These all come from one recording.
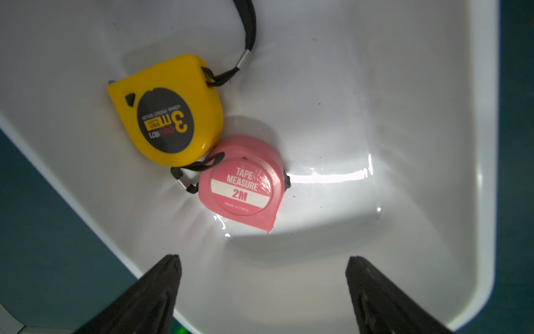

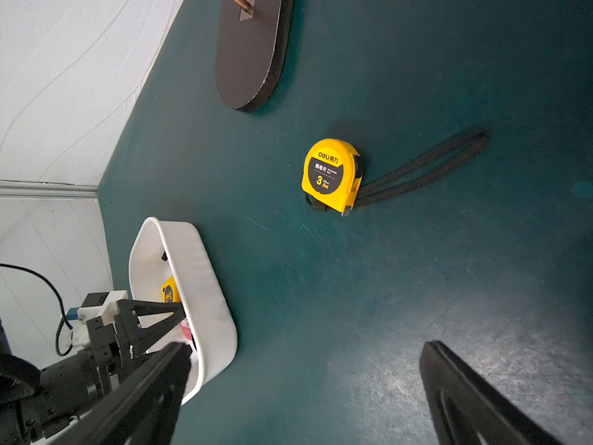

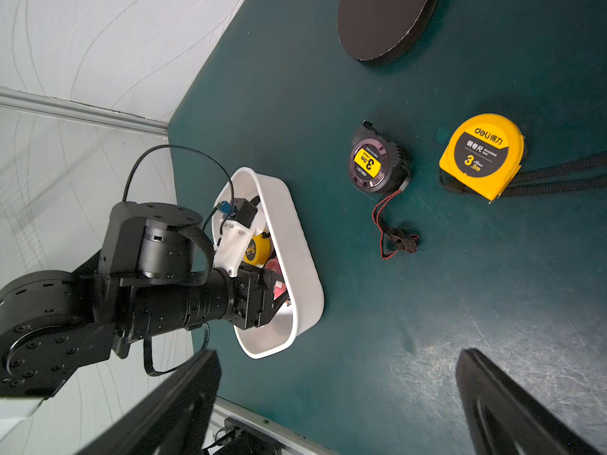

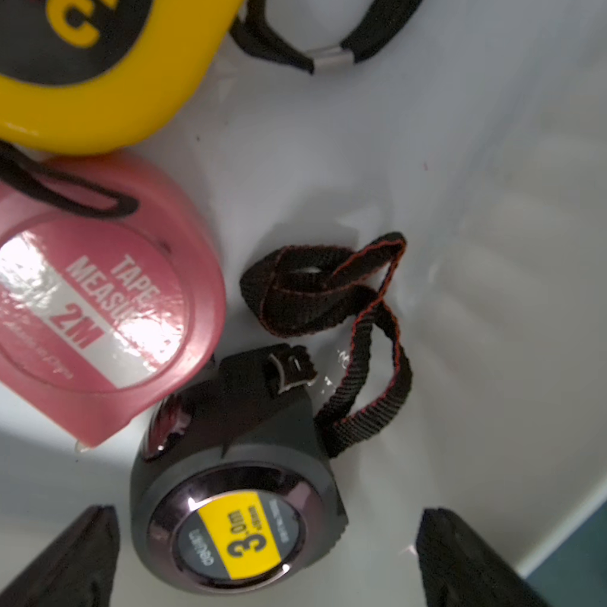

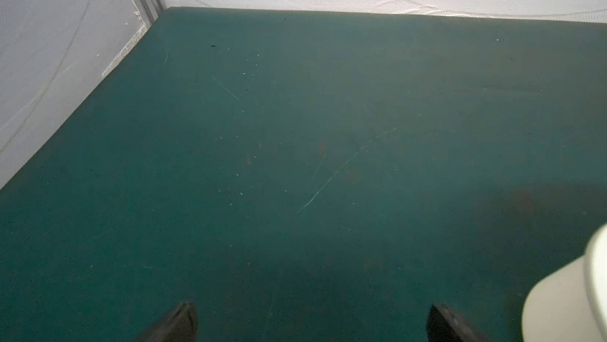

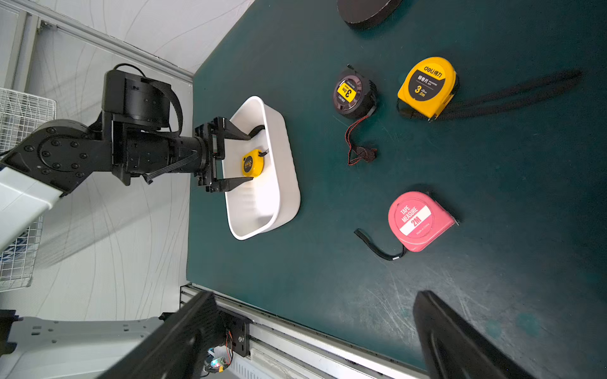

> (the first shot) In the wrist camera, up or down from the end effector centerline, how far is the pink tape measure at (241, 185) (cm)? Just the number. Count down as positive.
-1.8
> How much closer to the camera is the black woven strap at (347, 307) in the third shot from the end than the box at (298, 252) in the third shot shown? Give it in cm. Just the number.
24.4
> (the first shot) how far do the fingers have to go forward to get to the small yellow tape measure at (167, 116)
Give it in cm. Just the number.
4.4
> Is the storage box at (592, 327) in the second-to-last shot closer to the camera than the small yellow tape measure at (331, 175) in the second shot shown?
yes
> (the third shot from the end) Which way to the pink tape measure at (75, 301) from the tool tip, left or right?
left
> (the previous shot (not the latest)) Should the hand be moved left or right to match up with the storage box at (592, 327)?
right
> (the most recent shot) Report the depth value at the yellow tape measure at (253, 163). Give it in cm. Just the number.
46.2
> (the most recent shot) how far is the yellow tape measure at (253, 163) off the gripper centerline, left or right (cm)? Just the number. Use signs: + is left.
12.4
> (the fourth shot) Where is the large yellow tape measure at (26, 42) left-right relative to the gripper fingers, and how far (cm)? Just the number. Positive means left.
3.7
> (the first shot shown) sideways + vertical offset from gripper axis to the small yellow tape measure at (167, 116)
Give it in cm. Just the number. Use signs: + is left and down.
5.5, -6.2
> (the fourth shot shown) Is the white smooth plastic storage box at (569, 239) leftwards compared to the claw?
no
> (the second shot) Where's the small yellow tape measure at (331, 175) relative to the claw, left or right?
right
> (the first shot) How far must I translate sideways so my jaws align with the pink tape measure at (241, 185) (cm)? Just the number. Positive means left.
1.6
